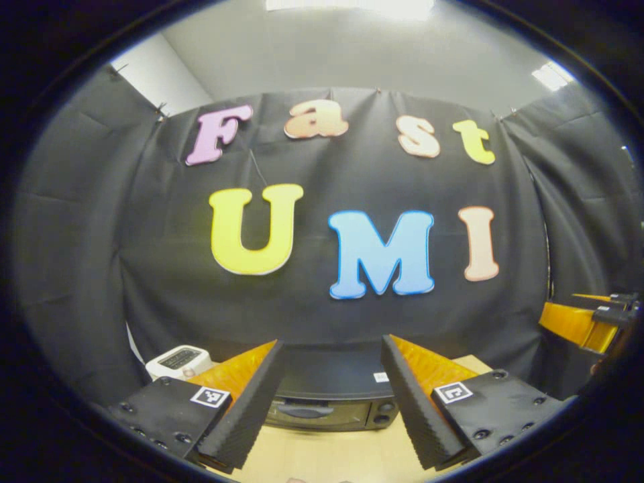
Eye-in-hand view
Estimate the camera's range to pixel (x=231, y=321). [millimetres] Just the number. 687
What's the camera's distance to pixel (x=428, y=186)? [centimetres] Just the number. 72.9
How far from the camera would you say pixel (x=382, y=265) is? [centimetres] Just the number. 69.8
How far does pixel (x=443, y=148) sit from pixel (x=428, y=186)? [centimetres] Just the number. 24.2
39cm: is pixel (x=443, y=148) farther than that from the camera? Yes
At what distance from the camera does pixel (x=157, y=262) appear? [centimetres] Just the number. 69.8
